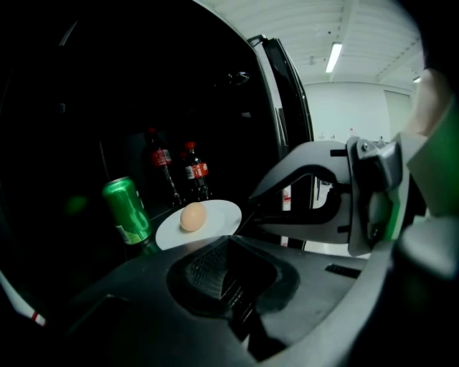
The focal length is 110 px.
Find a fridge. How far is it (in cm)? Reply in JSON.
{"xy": [212, 96], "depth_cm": 24.3}
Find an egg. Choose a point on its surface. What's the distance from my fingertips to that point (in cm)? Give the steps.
Where the fingertips would meet: pixel (236, 232), depth ≈ 11.0 cm
Egg: pixel (193, 216), depth ≈ 17.1 cm
Forward = object depth − fingertip depth = 17.1 − 11.0 = 6.1 cm
Right of the fingertips ≈ -6.6 cm
Down from the fingertips ≈ 0.3 cm
Total distance = √(forward² + right² + down²) = √(6.1² + (-6.6)² + 0.3²) = 9.0 cm
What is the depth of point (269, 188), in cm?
11.1
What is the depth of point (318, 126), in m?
2.80
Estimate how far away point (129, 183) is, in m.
0.15
